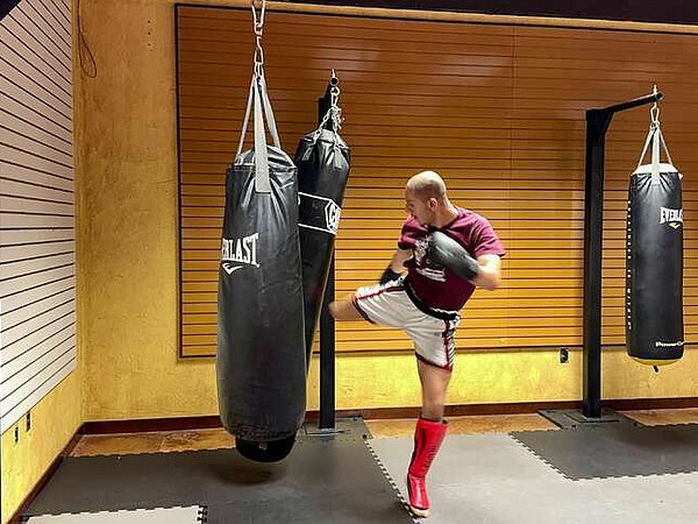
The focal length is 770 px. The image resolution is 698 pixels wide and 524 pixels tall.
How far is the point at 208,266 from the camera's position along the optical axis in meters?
5.21

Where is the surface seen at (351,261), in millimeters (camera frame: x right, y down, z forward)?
(22, -4, 5358)

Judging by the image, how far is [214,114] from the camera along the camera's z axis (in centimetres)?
517

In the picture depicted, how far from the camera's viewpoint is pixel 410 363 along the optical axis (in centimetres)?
550

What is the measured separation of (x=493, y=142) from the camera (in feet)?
17.9

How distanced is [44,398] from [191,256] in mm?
1375

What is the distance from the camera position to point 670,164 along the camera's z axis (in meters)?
4.79

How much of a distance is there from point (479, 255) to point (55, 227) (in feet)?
7.90

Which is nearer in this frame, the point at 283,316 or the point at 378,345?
the point at 283,316

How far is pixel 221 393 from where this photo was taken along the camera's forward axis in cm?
272

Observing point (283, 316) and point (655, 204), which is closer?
point (283, 316)

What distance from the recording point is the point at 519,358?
18.4 feet

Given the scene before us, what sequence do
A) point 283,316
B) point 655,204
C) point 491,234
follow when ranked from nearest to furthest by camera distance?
point 283,316 → point 491,234 → point 655,204

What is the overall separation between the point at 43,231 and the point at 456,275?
222 centimetres

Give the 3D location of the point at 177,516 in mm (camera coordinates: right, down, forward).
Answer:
(-816, 1211, 3695)

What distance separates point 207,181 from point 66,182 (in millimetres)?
900

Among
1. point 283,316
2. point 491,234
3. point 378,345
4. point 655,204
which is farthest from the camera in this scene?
point 378,345

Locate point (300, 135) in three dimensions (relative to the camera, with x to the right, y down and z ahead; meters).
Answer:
(-0.32, -0.85, 5.20)

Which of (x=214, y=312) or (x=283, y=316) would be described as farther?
(x=214, y=312)

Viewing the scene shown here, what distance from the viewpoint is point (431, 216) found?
366cm

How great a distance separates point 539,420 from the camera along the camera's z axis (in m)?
5.43

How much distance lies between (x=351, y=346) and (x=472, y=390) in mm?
971

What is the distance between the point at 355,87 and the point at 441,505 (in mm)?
2872
